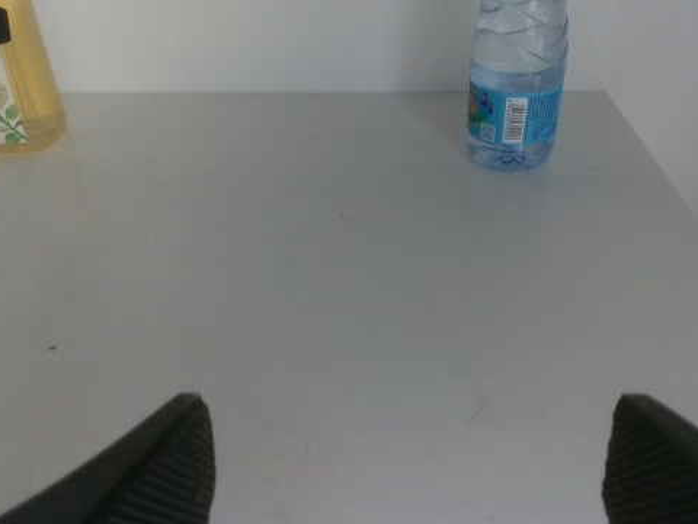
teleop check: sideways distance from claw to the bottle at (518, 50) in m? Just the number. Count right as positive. 0.083
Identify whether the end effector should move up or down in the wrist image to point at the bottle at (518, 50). up
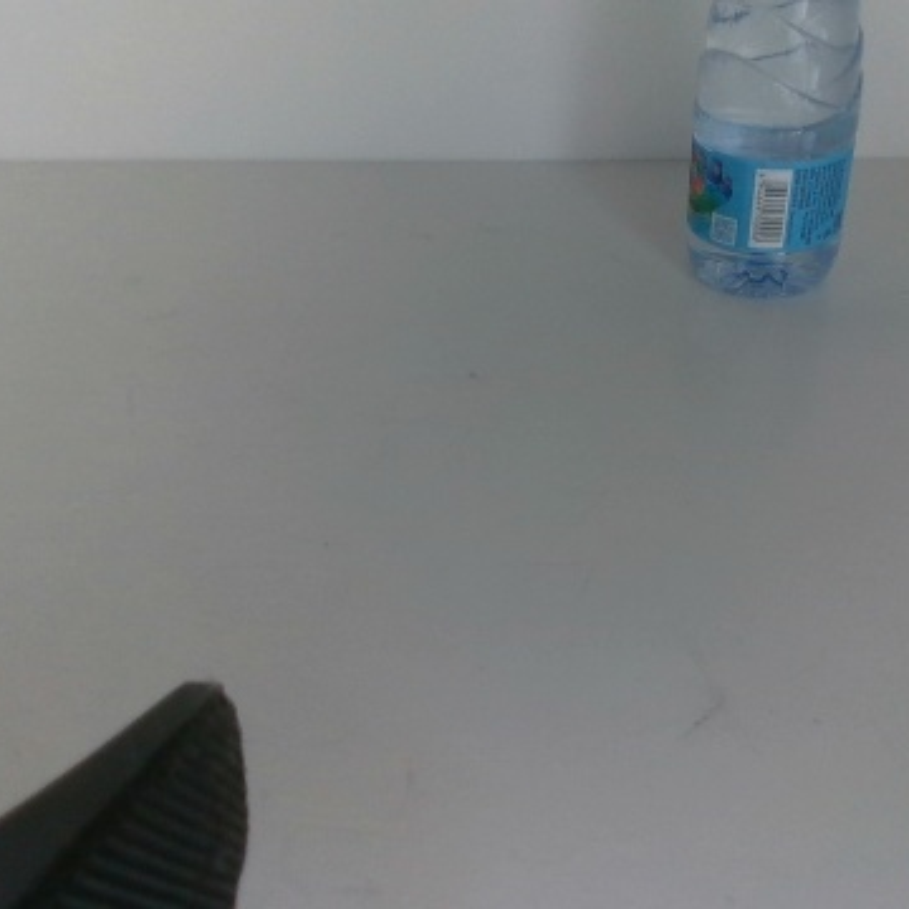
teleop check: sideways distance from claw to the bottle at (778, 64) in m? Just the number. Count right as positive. 0.084
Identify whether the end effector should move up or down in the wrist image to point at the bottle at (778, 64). up
